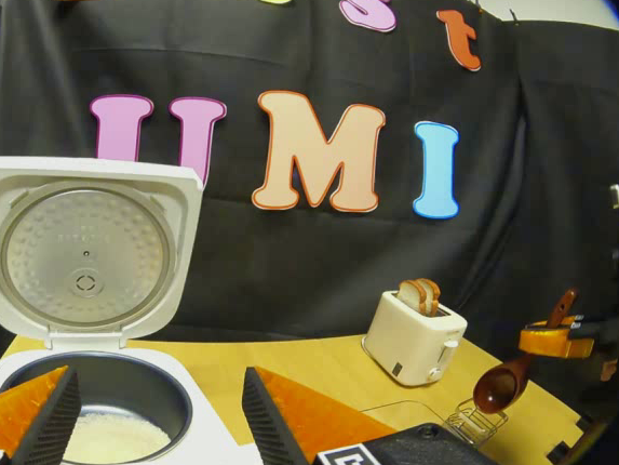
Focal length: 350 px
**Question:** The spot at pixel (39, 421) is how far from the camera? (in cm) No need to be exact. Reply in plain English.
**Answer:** The spot at pixel (39, 421) is at a depth of 7 cm.

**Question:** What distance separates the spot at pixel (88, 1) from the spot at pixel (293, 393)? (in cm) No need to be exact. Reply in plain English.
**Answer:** Straight-line distance, the spot at pixel (88, 1) to the spot at pixel (293, 393): 98 cm.

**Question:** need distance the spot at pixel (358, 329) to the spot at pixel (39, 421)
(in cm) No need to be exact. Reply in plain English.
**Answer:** Taking depth into account, the spot at pixel (358, 329) and the spot at pixel (39, 421) are 93 cm apart.

